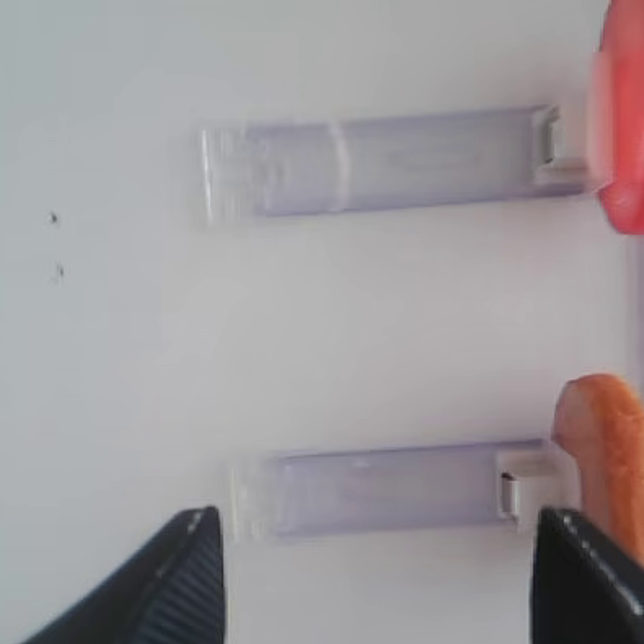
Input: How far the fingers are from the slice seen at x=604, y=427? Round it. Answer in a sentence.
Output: I estimate 14 cm.
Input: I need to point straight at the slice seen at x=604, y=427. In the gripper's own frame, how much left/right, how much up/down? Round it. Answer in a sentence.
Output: Go 7 cm right and 4 cm down.
